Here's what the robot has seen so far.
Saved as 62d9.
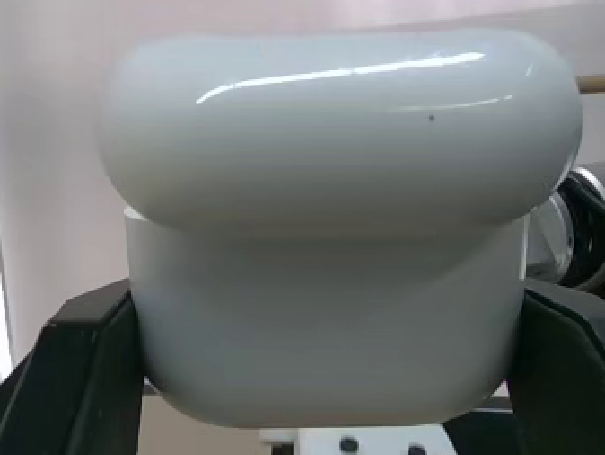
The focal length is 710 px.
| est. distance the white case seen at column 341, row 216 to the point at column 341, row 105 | 1.2 centimeters |
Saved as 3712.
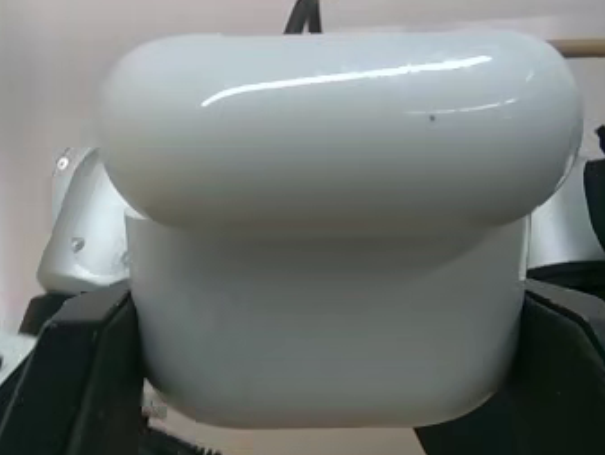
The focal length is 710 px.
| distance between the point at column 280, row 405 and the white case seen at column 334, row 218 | 2.9 centimeters |
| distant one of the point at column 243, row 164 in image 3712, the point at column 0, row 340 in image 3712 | The point at column 0, row 340 in image 3712 |
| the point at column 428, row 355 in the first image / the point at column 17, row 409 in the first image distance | 4.9 centimeters |
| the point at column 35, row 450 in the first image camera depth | 6.1 centimeters |
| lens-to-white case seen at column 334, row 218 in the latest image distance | 7.7 centimeters |
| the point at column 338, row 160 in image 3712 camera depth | 7.2 centimeters |
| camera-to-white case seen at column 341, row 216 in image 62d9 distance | 7.6 centimeters |
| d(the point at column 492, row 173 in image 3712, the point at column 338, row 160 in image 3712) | 1.6 centimeters |
